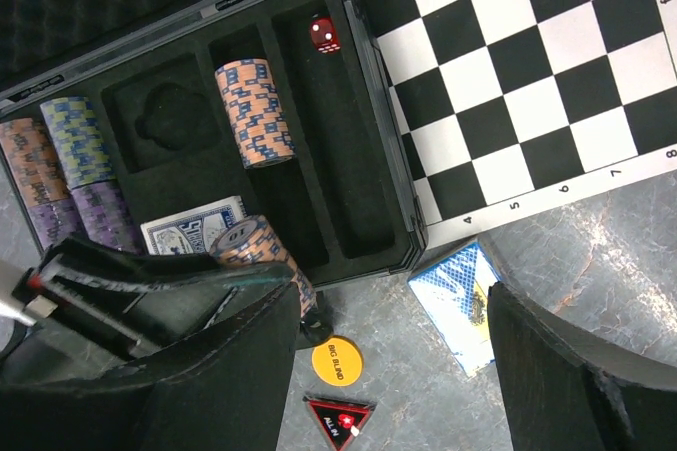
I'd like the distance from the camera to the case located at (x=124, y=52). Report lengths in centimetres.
The case sits about 32.1 centimetres away.

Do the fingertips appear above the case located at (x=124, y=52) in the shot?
No.

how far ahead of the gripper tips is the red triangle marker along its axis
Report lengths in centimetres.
4.5 centimetres in the pointing direction.

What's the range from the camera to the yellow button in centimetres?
It's roughly 39.0 centimetres from the lens.

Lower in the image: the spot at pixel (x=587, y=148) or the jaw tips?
In the image, the jaw tips appear lower than the spot at pixel (x=587, y=148).

